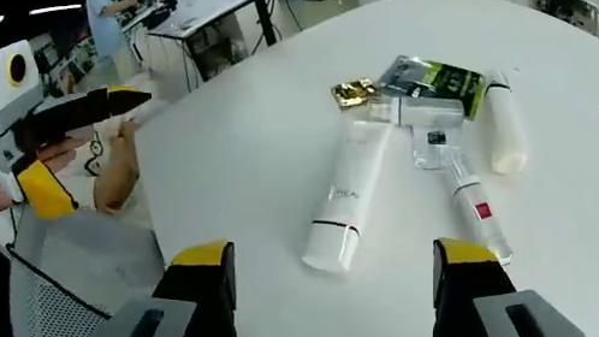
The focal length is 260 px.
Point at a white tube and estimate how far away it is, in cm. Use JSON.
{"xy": [338, 230], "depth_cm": 19.9}
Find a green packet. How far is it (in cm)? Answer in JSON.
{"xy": [415, 77], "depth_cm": 38.0}
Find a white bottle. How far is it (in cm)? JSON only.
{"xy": [417, 112], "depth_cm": 29.7}
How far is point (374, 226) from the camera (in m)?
0.226
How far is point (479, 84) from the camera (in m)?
0.354
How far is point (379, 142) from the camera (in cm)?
28.5
